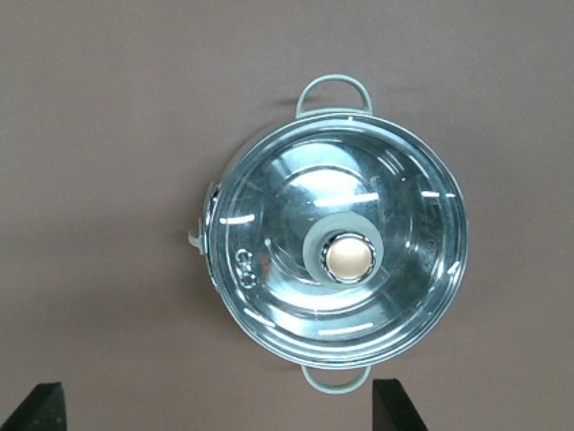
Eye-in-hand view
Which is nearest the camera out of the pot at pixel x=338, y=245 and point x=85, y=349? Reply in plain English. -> Comparing how far the pot at pixel x=338, y=245 and point x=85, y=349 are from the camera, the nearer is the pot at pixel x=338, y=245.
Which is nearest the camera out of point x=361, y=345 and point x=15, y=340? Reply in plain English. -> Comparing how far point x=361, y=345 and point x=15, y=340 are from the camera, the nearer is point x=361, y=345.
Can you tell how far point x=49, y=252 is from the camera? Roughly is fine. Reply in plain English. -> Point x=49, y=252 has a depth from the camera of 0.60 m.
